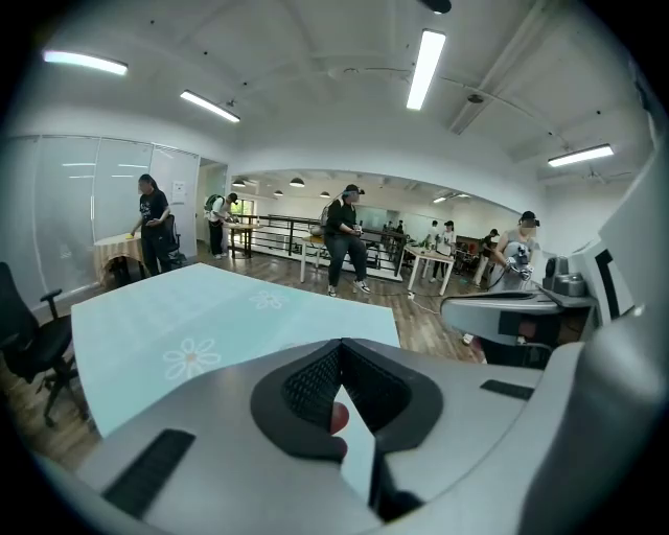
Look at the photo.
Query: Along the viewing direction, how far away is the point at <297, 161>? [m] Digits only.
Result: 2.784
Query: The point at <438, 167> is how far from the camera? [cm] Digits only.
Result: 232.5
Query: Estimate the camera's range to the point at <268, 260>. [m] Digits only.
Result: 3.164
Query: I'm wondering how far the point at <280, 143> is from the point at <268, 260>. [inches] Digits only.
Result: 98.7
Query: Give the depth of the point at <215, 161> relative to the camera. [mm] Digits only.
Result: 2547
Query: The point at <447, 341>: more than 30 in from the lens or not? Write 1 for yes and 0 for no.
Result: 1
